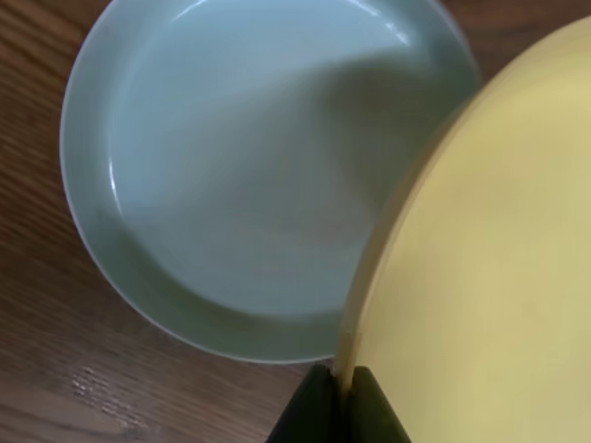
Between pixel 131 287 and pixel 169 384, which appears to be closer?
pixel 131 287

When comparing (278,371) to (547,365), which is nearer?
(547,365)

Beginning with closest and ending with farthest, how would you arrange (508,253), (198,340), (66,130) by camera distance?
(508,253), (66,130), (198,340)

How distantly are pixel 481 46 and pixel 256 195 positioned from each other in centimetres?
13.7

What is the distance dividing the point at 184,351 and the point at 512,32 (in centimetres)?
23.4

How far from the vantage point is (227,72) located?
0.21 metres

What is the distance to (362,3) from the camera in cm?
20.1

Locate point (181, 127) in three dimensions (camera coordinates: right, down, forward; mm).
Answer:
(-51, -43, 211)

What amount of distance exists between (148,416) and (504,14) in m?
0.28

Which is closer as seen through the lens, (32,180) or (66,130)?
(66,130)

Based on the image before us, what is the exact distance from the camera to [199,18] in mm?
199

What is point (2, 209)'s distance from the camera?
21.6 cm

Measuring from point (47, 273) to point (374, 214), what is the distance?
159 mm

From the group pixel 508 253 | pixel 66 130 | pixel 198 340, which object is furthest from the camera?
pixel 198 340

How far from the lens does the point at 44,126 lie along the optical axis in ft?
0.69

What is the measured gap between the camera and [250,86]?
0.695 ft

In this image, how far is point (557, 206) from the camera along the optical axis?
5.25 inches

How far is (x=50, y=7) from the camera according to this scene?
0.20 meters

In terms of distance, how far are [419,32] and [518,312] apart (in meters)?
0.13

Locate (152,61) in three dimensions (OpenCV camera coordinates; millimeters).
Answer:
(-61, -69, 200)

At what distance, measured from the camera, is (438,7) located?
0.19m

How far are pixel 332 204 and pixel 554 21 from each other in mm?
151

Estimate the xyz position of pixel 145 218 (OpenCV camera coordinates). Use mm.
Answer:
(-68, -1, 214)
